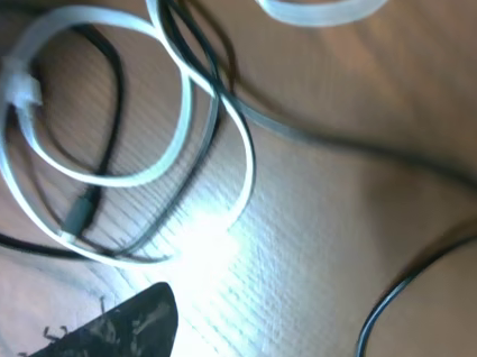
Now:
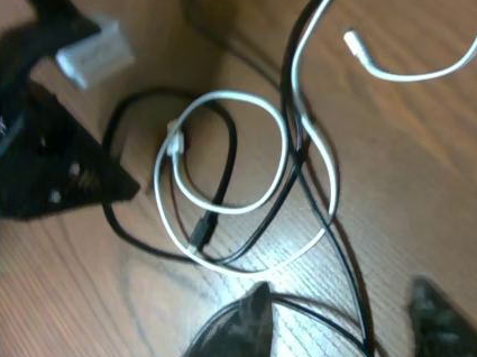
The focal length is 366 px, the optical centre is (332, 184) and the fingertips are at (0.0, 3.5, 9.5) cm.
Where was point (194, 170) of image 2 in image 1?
[64, 126]
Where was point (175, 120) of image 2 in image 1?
[15, 53]
